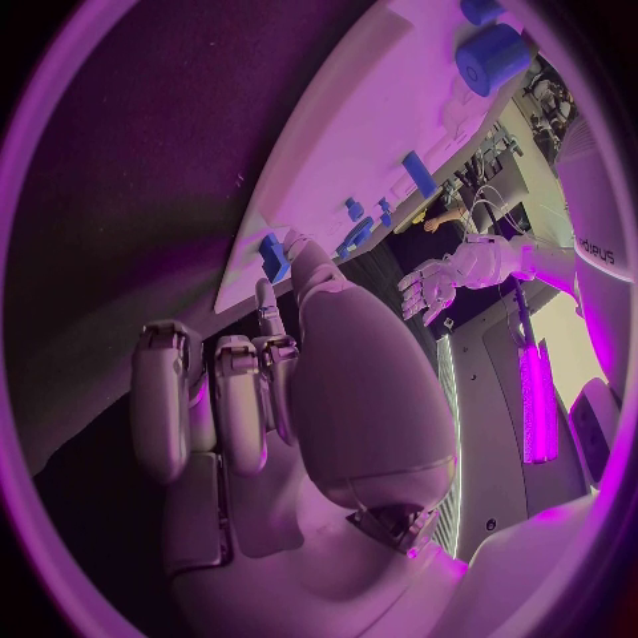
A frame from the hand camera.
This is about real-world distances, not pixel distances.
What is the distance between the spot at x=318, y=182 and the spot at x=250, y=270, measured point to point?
~0.094m

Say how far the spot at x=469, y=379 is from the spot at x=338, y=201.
~2.288m

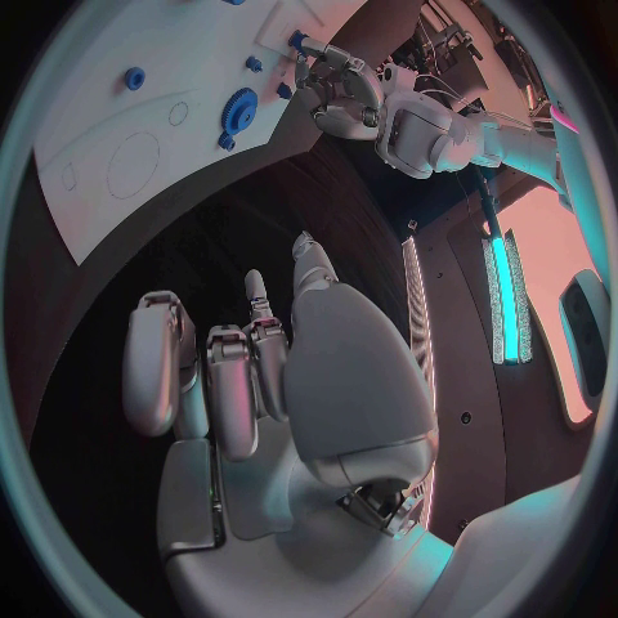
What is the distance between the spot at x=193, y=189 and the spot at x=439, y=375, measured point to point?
~1.647m

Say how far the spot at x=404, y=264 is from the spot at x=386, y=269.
~0.955m

